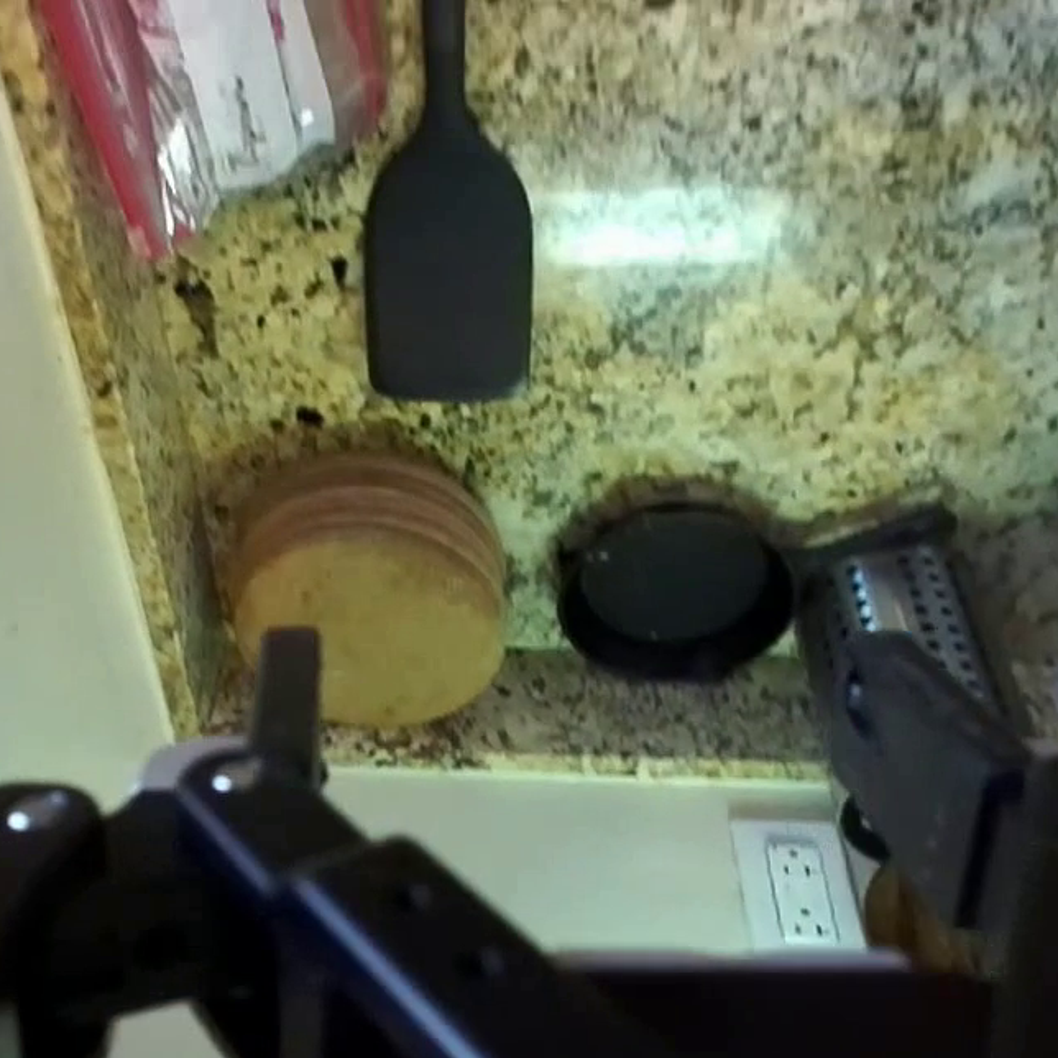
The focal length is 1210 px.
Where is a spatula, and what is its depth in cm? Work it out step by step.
Pixel: (450, 263)
Opposite edges: (368, 202), (529, 202)
Size in the image = 529 − 368 = 161 px
Real size ≈ 8.7 cm
Distance = focal length × real size / size in the image = 1210 × 8.7 / 161 = 65.4 cm
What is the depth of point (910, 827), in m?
0.144
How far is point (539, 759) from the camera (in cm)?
84.5
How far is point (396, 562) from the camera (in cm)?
73.5
